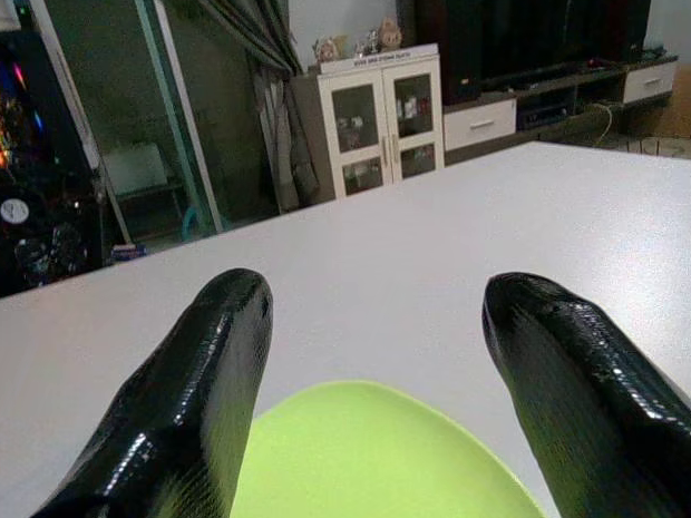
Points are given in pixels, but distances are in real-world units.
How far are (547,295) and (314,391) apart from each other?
0.809ft

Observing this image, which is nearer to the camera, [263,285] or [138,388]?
[138,388]

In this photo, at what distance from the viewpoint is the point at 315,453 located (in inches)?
10.49

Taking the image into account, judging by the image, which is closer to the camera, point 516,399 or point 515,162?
point 516,399

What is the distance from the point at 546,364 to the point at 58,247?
39.48 inches

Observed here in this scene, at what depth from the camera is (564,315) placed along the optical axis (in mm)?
75

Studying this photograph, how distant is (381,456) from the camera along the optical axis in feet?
0.843

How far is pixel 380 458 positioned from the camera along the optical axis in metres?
0.257

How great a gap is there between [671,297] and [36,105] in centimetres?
117.8

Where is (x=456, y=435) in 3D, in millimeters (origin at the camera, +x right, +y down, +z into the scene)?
(62, 99, 257)

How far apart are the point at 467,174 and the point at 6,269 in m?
0.905

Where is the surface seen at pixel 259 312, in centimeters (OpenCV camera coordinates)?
(-1.8, 1.1, 9.3)

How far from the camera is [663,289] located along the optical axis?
0.390m

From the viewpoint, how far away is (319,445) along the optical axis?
0.890ft

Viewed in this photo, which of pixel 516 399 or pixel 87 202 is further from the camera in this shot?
pixel 87 202

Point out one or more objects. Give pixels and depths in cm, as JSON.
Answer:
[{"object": "plate", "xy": [365, 458], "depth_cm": 25.8}]

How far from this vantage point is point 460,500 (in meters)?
0.226

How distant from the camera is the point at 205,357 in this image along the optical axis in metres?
0.066
